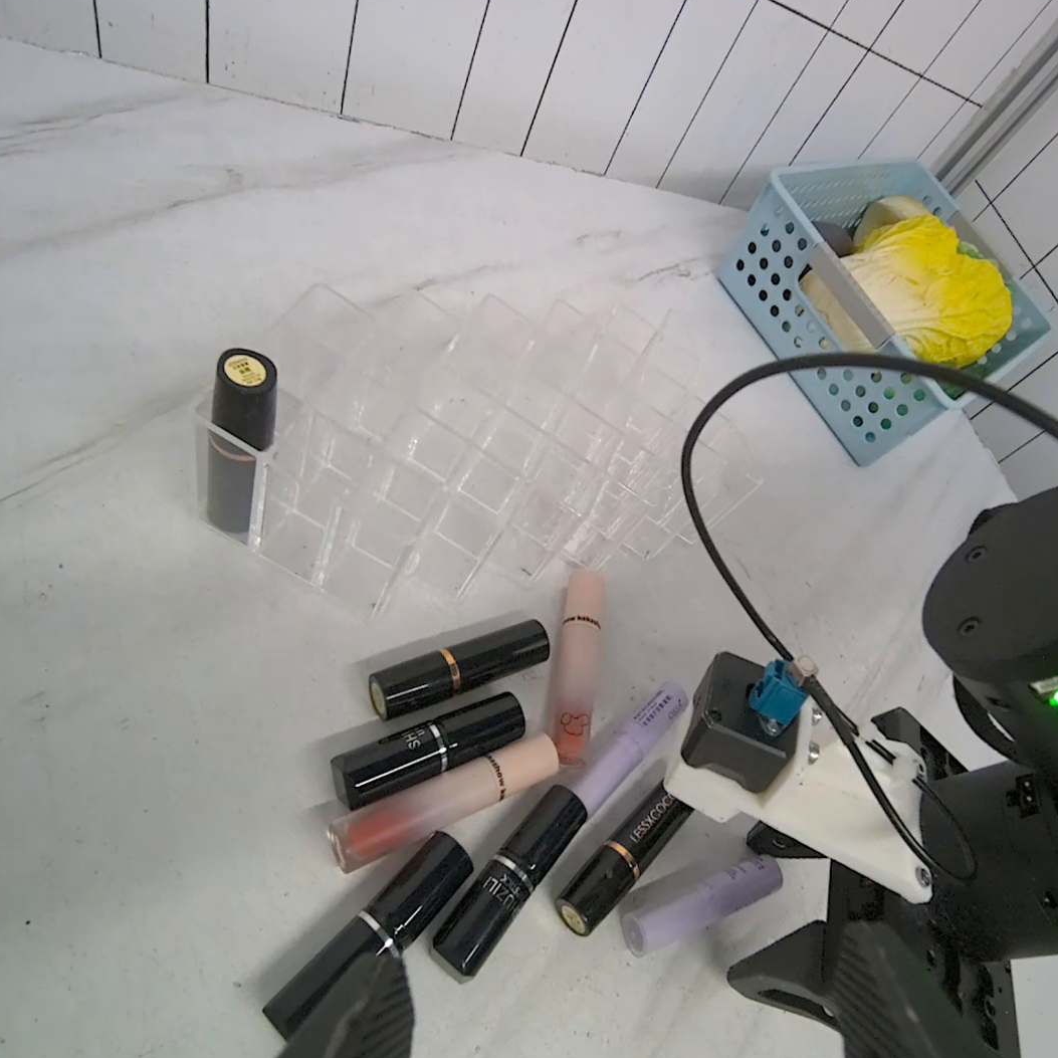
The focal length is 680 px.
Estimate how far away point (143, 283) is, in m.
0.31
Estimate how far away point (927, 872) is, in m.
0.22
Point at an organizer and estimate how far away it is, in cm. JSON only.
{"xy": [485, 455], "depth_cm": 35.4}
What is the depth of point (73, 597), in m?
0.24
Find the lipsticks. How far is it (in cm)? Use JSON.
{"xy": [431, 751], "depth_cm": 26.2}
